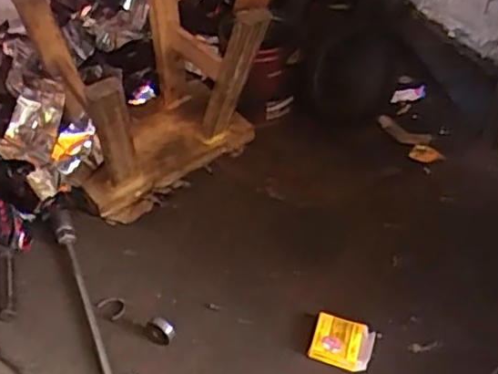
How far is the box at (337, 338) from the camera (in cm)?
65.8
